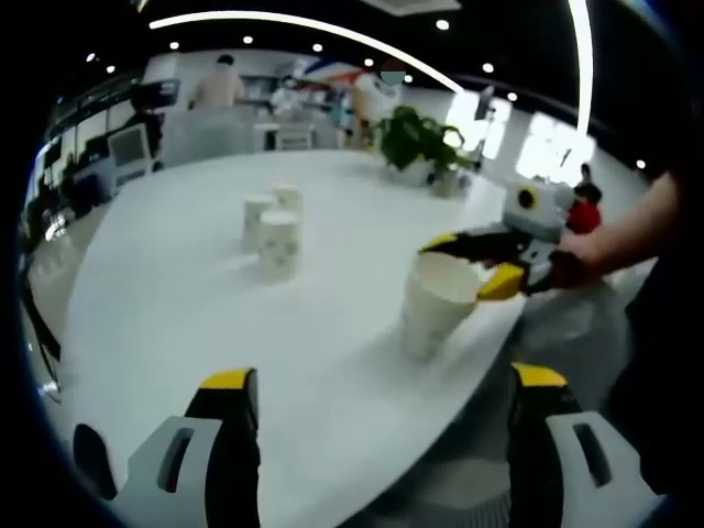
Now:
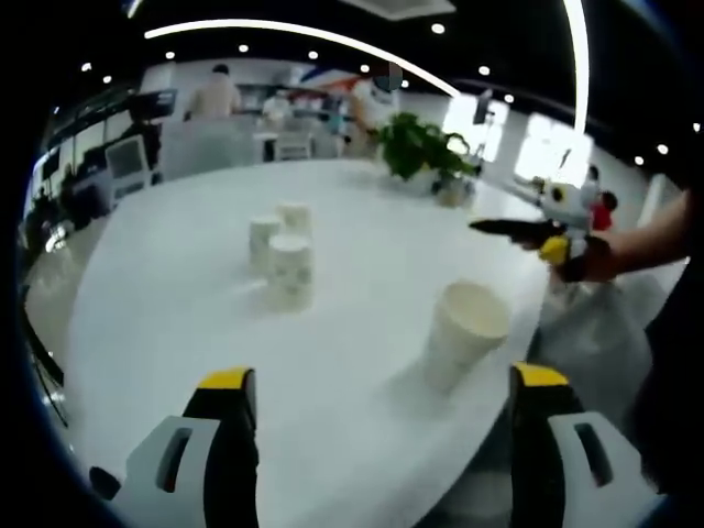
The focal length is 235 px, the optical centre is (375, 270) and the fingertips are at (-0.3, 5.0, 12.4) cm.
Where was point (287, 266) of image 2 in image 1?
[276, 239]
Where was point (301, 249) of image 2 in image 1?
[289, 224]
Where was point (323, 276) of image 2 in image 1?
[312, 254]
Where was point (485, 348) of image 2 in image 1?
[457, 315]
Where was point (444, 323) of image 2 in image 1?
[416, 297]
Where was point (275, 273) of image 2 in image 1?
[264, 246]
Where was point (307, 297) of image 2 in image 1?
[294, 269]
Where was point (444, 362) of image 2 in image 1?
[418, 336]
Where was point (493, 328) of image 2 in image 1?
[464, 294]
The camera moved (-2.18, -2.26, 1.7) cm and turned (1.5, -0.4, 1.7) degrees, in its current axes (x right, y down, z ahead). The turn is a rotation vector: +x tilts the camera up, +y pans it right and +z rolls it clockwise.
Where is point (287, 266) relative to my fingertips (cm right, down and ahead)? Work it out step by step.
Same point in image 1: (276, 239)
Lens distortion: too large to triangulate
Estimated depth ≈ 25.1 cm
Right of the camera ≈ -9.9 cm
Down from the camera ≈ -0.4 cm
From the fingertips = (right, down, depth) - fingertips = (-9.9, -0.4, 25.1) - (-0.3, 5.0, 12.4) = (-9.6, -5.4, 12.7) cm
Between the fingers? no
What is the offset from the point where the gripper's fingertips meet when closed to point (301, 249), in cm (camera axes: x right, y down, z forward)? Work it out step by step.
Same point in image 1: (289, 224)
Lens distortion: too large to triangulate
Estimated depth ≈ 25.1 cm
Right of the camera ≈ -8.2 cm
Down from the camera ≈ -2.3 cm
From the fingertips = (right, down, depth) - fingertips = (-8.2, -2.3, 25.1) - (-0.3, 5.0, 12.4) = (-7.9, -7.3, 12.7) cm
Between the fingers? no
